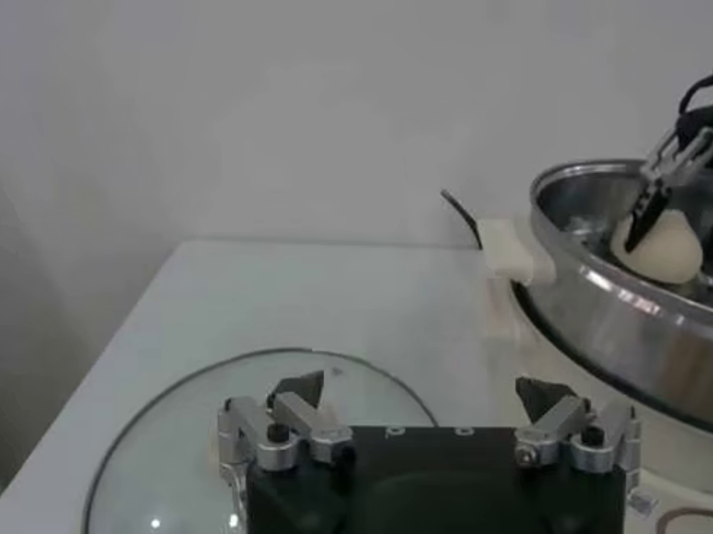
The spot at pixel [388, 47] has a depth from the camera of 22.8 inches.
From the spot at pixel [533, 138] to the spot at pixel [388, 47] it is 9.0 inches.
Seen from the camera, the spot at pixel [529, 47] lies at a depth of 22.6 inches.
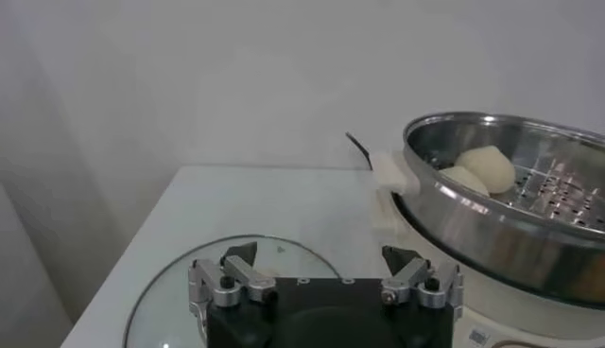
The spot at pixel [230, 119] has a depth from the camera of 26.2 inches.
From the spot at pixel [550, 26] to the spot at pixel [18, 113] it is 42.7 inches.
Seen from the camera, the spot at pixel [18, 113] lies at a depth of 25.2 inches.
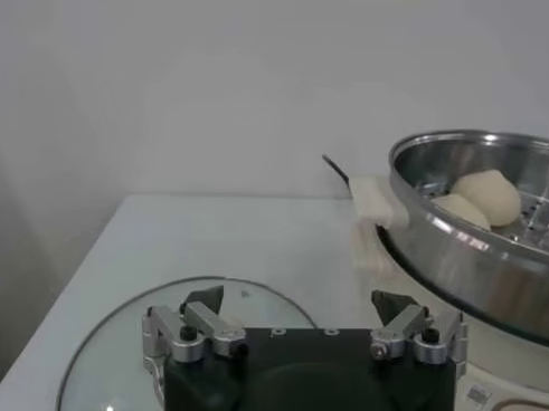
The spot at pixel [196, 86] has a depth from the camera of 24.3 inches.
From the spot at pixel [181, 140] to the spot at pixel [427, 286] it is 19.5 inches.
Seen from the camera, the spot at pixel [181, 140] lies at a depth of 26.1 inches.
